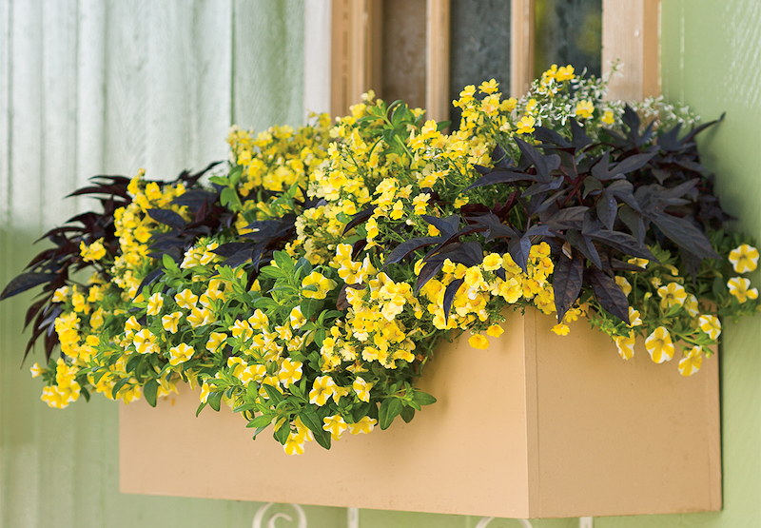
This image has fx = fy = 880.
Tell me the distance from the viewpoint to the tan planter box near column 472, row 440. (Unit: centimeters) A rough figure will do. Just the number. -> 97
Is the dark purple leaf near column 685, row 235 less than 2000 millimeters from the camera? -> yes
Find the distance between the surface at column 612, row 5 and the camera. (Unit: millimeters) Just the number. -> 1201
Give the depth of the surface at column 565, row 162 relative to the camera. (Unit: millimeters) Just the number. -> 971
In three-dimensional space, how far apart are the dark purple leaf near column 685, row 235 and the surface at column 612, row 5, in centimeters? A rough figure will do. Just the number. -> 41
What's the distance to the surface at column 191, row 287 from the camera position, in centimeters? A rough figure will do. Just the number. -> 108
